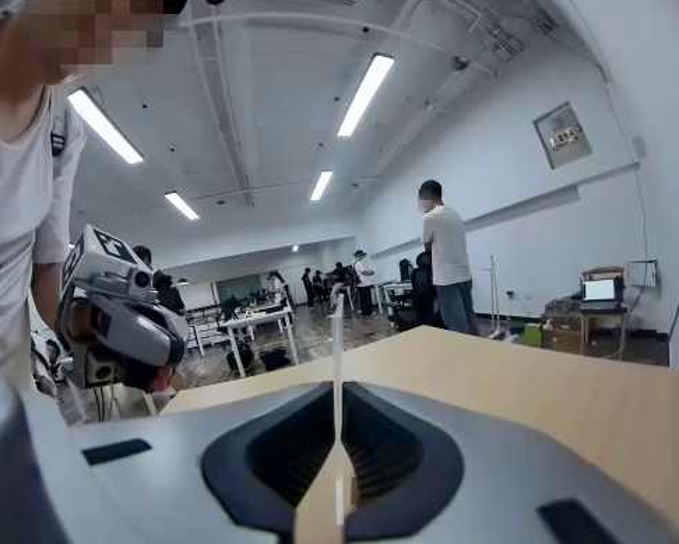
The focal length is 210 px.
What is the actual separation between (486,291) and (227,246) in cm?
571.1

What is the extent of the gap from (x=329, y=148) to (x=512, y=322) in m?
4.14

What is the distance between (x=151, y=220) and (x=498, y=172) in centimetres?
739.4

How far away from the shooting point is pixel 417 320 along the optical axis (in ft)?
7.38

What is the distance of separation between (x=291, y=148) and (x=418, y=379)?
4102mm

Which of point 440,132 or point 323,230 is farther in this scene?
point 323,230

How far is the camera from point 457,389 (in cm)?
39.1

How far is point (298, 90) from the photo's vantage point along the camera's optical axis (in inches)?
88.63

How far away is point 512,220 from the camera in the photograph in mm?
2127

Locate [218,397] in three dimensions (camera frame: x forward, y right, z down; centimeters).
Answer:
(54.6, -38.4, 39.5)

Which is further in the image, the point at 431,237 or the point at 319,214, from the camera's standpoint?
the point at 319,214

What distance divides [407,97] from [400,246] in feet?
9.41

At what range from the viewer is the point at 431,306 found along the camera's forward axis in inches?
81.30

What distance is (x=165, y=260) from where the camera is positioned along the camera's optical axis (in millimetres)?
4652

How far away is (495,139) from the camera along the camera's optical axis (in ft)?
6.43

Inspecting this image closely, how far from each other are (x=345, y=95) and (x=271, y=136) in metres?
1.35

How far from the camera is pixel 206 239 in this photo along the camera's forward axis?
4962 mm

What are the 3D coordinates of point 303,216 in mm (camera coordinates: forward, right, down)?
(5608, -967, -1531)

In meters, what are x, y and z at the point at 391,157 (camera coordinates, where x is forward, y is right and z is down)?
(3.748, 1.007, -2.220)

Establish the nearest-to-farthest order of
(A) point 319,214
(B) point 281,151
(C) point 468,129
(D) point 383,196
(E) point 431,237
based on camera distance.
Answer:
(E) point 431,237
(C) point 468,129
(B) point 281,151
(D) point 383,196
(A) point 319,214

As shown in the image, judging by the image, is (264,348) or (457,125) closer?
(457,125)

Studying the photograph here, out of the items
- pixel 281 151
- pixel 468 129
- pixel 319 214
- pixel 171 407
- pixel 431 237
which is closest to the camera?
pixel 171 407

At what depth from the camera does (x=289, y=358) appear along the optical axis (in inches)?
120.50
